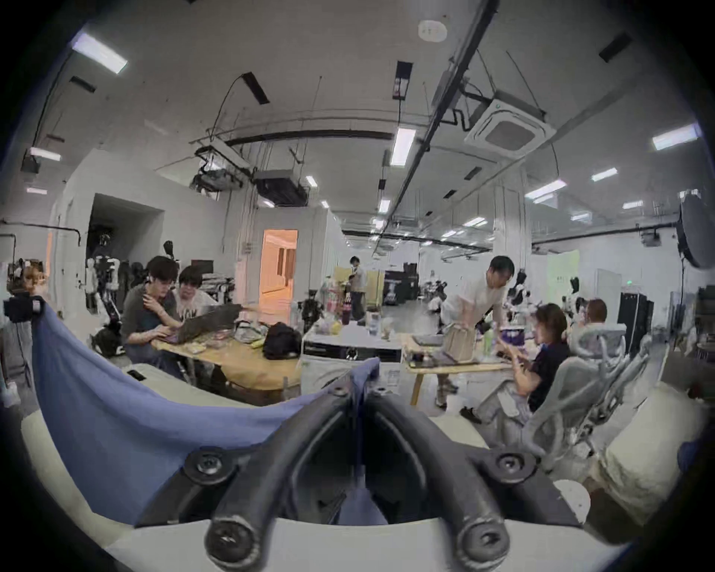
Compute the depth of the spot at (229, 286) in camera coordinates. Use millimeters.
3330 millimeters
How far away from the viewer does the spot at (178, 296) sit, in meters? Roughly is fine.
1.23 meters
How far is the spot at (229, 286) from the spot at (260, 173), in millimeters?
2922 millimeters
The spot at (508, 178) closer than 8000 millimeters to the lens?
yes
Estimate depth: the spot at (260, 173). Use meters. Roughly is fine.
4.35 meters
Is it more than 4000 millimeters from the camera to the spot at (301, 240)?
yes
